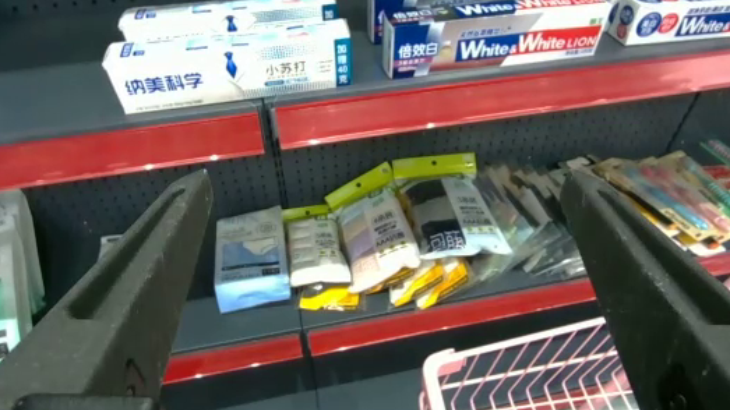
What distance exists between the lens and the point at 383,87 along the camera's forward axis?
1.441 feet

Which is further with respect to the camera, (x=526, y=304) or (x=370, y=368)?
(x=370, y=368)

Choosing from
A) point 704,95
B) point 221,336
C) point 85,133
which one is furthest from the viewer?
point 704,95

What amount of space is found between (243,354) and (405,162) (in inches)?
16.94

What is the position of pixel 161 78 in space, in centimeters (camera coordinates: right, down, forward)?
(-18.1, -11.1, 39.9)

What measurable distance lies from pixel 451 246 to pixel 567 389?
0.483 m

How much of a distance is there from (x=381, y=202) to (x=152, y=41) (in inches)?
18.58

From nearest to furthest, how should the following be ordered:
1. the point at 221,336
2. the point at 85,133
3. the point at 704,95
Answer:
the point at 85,133, the point at 221,336, the point at 704,95

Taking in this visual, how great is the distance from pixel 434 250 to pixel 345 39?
383 millimetres

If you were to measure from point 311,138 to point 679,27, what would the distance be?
41.3 centimetres

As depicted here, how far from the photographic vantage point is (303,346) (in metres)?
0.725

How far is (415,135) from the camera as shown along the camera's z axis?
0.843m

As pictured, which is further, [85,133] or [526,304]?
[526,304]

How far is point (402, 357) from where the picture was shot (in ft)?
3.451

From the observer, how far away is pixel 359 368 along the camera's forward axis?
103.6 centimetres

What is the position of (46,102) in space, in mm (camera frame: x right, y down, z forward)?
(-309, -100, 434)

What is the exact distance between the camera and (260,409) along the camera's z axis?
3.288 feet

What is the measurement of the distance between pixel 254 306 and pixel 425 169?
0.383 meters

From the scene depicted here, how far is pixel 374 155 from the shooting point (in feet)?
2.799

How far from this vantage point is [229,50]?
39.6 cm

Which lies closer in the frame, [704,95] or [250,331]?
[250,331]

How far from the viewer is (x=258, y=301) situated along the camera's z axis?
28.98 inches

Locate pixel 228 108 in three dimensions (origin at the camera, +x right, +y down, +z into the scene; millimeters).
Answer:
(-127, -89, 419)
